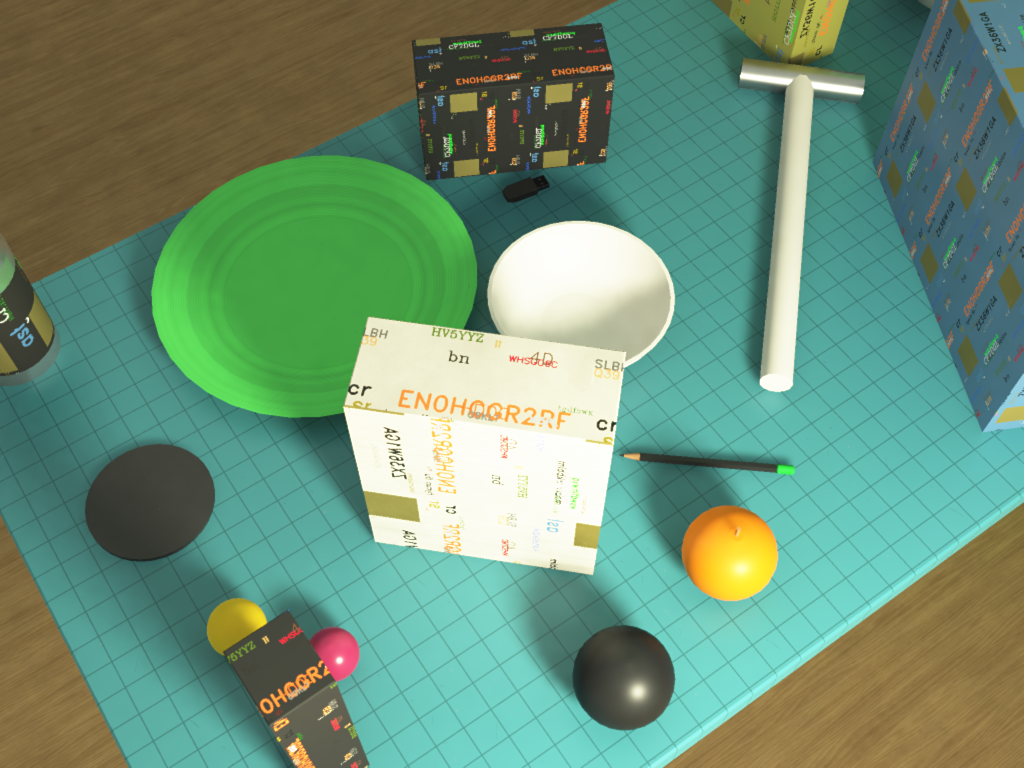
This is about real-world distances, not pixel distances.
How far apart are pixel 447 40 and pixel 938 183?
1.347ft

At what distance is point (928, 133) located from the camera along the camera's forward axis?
0.932 meters

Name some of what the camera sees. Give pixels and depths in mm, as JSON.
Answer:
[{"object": "hammer", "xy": [791, 197], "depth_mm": 995}, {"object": "box", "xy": [484, 441], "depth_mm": 700}]

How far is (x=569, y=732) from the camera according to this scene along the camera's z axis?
787 millimetres

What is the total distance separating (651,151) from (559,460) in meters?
0.442

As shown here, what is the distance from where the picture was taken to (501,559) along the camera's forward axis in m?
0.847

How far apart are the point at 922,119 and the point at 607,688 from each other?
0.520 metres

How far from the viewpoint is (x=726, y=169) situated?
1.044 metres

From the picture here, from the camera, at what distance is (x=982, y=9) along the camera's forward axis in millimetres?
851

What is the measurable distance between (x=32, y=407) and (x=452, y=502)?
14.31 inches

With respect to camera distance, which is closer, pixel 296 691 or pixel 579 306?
pixel 296 691

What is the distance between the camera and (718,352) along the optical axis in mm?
944

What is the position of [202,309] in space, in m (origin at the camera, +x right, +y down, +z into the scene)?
(-0.249, -0.060, 0.953)

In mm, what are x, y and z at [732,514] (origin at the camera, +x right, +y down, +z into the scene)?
(150, 89, 807)

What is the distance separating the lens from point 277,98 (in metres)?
2.392

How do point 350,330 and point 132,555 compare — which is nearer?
point 132,555

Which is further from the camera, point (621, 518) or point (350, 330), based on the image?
point (350, 330)

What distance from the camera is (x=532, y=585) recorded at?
841 millimetres
